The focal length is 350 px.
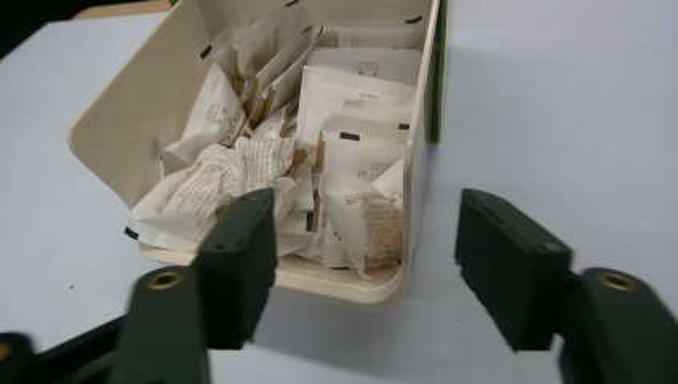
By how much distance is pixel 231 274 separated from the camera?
6.9cm

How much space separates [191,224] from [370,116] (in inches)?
3.89

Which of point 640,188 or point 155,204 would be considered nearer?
point 155,204

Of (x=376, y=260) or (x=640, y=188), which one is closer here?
(x=376, y=260)

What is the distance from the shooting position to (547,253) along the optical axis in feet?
0.217

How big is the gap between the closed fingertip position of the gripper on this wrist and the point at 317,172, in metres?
0.057

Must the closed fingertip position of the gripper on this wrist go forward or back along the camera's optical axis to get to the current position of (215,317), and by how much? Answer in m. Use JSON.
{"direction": "back", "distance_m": 0.041}

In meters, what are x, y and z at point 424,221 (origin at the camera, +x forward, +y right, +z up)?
(0.207, 0.051, -0.018)

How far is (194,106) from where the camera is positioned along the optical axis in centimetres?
19.0

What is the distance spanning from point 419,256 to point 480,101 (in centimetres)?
13.3

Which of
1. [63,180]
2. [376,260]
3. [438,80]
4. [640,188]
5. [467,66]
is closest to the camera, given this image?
[376,260]

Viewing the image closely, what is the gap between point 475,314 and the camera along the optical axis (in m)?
0.171

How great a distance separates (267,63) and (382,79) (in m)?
0.070

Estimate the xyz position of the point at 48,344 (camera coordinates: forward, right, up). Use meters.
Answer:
(0.212, -0.178, -0.094)

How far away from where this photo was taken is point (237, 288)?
70 millimetres

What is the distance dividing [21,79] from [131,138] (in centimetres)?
44.2

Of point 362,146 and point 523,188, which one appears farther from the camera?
point 523,188

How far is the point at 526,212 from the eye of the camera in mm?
197

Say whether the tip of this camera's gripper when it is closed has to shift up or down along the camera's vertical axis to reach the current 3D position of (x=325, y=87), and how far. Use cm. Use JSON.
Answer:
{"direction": "up", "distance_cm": 5.8}

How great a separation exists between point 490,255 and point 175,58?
6.94 inches

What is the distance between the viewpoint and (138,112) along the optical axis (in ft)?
0.536

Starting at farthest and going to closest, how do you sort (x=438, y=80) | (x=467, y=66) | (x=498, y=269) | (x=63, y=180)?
(x=63, y=180) → (x=467, y=66) → (x=438, y=80) → (x=498, y=269)

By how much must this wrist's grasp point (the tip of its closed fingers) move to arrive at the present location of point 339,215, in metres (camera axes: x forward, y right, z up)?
(0.024, -0.008, -0.003)

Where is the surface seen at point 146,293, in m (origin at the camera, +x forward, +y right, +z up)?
(0.062, -0.034, -0.018)

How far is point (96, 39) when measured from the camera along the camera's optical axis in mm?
477

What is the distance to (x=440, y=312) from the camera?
0.574 feet

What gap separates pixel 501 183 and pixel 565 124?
2.61 inches
